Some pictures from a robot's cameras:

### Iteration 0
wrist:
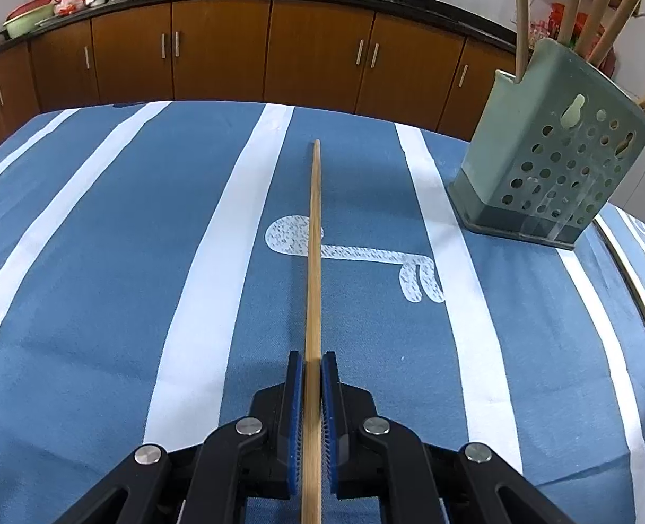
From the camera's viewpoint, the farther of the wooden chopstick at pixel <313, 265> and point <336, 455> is the wooden chopstick at pixel <313, 265>.

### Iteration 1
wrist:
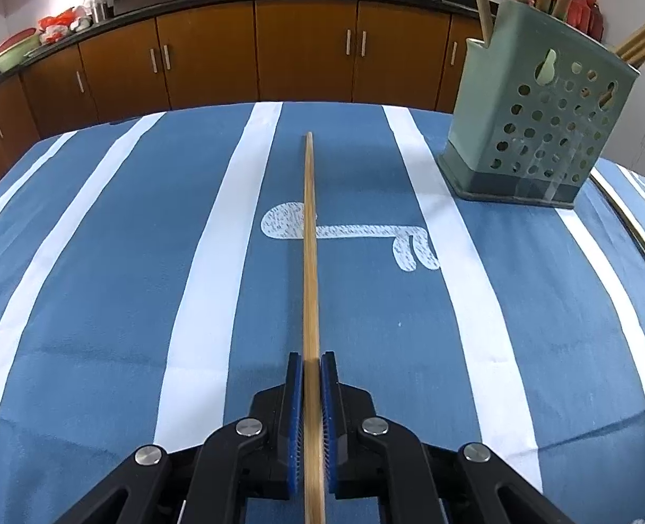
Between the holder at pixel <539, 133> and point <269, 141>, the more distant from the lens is point <269, 141>.
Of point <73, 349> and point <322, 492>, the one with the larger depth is point <73, 349>.
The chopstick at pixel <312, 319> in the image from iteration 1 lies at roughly 0.14 m from the camera.
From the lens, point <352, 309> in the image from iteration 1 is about 0.15 m away.
